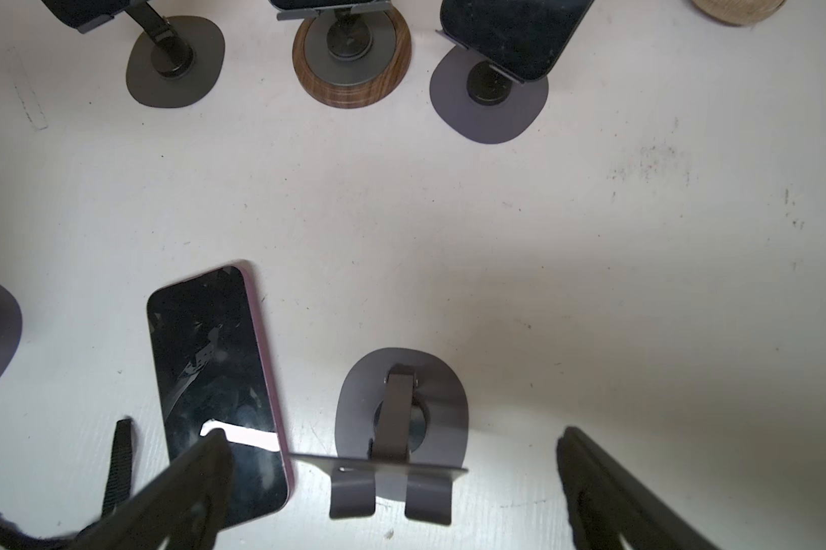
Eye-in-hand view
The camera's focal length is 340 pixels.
**Question:** Does reaching the round black phone stand near 490,107 mean moving the hand left or right?
**Answer:** Right

**Question:** Give the along-axis distance from the fingertip plane to the round black phone stand near 490,107.
**Answer:** 22 cm

**Question:** Say whether I should move up or down, in my camera's view, to point at the round black phone stand near 490,107.
**Answer:** Up

